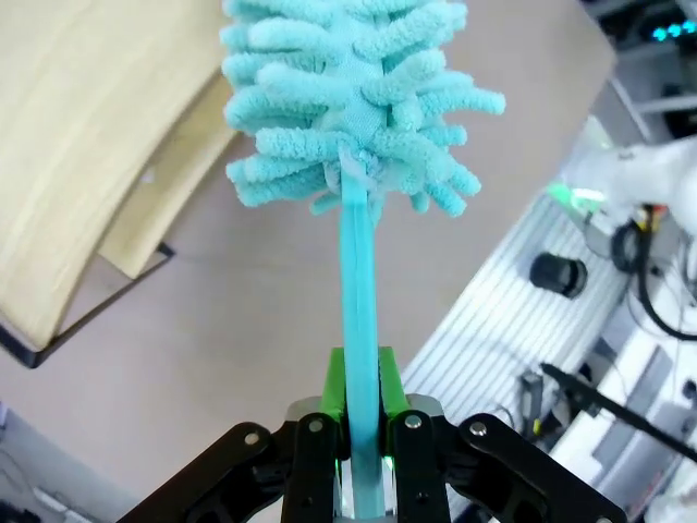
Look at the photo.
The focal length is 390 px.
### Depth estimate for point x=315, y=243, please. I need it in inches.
20.4

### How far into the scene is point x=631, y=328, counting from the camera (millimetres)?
824

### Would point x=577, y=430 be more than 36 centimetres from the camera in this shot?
Yes

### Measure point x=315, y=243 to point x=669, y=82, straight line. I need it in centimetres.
231.2

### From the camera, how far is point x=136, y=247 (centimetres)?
31.4

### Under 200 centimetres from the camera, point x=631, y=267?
Yes

